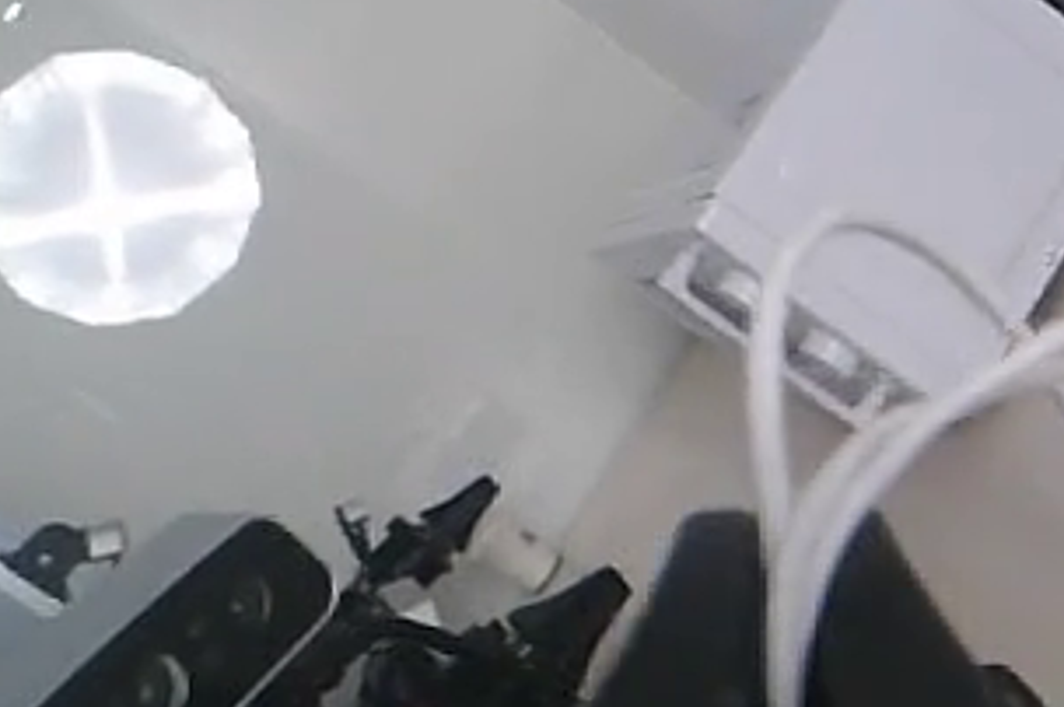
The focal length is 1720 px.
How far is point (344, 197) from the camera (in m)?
2.185
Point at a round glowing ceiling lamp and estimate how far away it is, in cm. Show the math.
Position in the image: (110, 180)
Edge pixels: (52, 313), (167, 65)
Size in the image = sqrt((167 - 52)**2 + (313 - 65)**2) = 273 px
Actual size ~ 33.0 cm
Depth = focal length * actual size / size in the image = 1720 * 33.0 / 273 = 207.9 cm
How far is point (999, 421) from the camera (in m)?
1.241
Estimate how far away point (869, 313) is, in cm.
127.2
